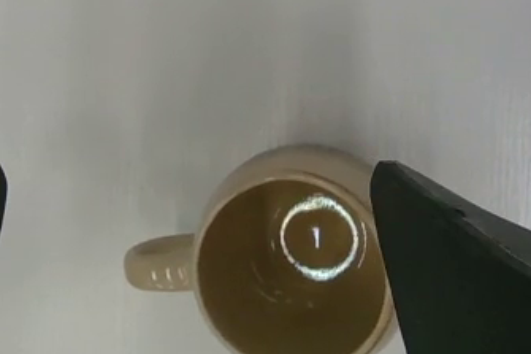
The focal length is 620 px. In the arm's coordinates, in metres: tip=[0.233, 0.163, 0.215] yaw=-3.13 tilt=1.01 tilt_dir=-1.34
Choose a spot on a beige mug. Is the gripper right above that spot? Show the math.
Beige mug: pixel (297, 257)
Going straight down, the gripper lands at: (283, 163)
Offset right in the image ≈ -0.008 m, ignoring height (the point only appears right of the landing spot because of the viewpoint)
Offset up in the image ≈ -0.051 m
Image right, in the arm's axes = (cos(yaw), sin(yaw)) = (cos(-3.13), sin(-3.13)) = (-1.000, -0.012)
Image up, in the arm's axes = (-sin(yaw), cos(yaw)) = (0.012, -1.000)
Move = offset right · image right + offset up · image up = -0.008 · (-1.000, -0.012) + (-0.051) · (0.012, -1.000) = (0.007, 0.051) m
Goal = tip + move = (0.233, 0.163) + (0.007, 0.051) = (0.240, 0.214) m
Length of the move = √(0.007² + 0.051²) = 0.051 m
Lined up (within 0.02 m)? 0.051 ≥ 0.02, so no
